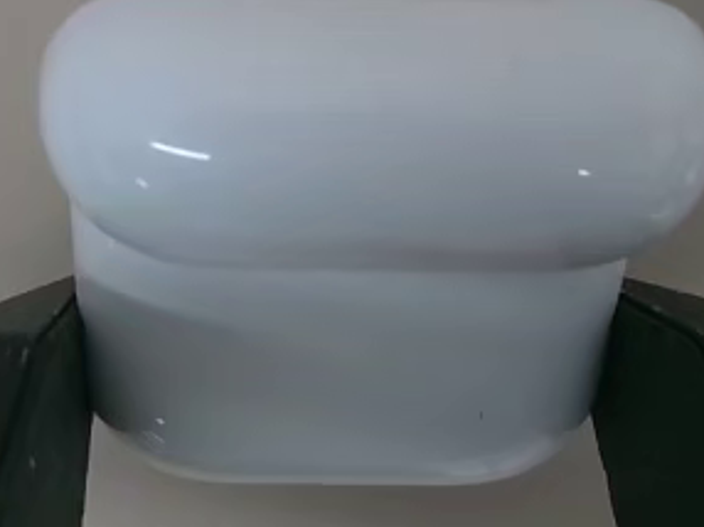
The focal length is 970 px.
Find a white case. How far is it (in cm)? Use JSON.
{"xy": [380, 254], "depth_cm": 7.7}
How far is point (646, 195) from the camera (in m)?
0.07
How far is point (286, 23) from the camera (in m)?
0.07
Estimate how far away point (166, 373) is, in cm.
8.6
